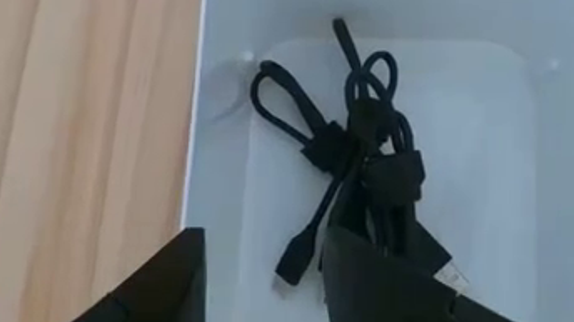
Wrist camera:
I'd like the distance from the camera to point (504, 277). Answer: 23.1cm.
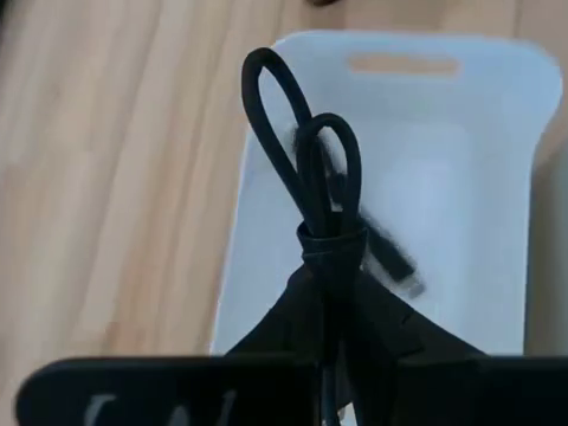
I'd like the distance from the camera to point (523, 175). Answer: 18.1cm.
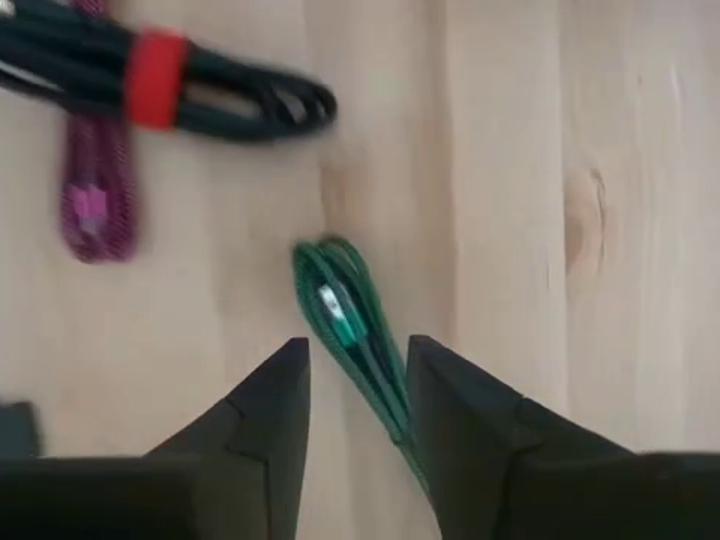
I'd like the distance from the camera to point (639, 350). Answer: 20.3cm.
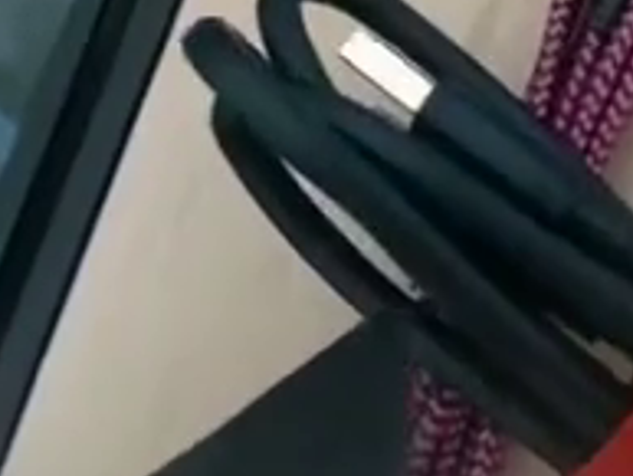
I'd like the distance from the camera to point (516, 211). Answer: 11.4cm.
